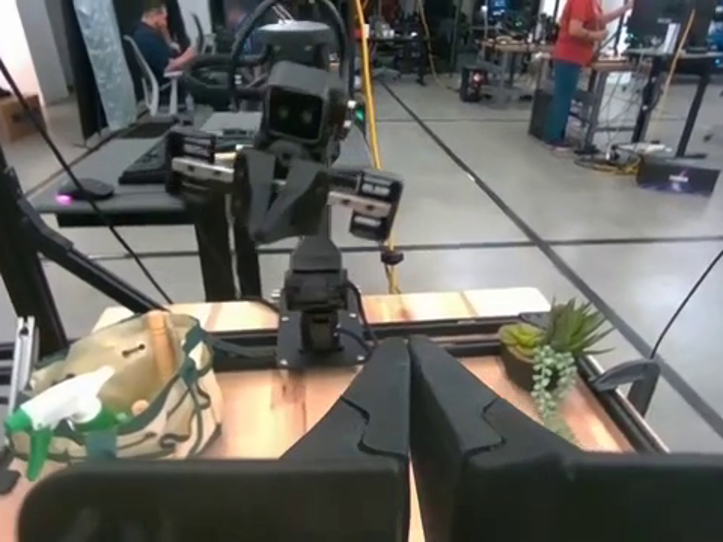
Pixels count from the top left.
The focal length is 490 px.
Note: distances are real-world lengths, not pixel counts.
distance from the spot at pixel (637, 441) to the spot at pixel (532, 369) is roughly 14 cm
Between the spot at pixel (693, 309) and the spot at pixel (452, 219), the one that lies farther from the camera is the spot at pixel (452, 219).
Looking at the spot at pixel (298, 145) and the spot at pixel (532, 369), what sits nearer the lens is the spot at pixel (298, 145).
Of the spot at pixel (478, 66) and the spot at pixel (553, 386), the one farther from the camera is the spot at pixel (478, 66).
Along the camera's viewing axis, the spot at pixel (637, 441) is 58 cm out.
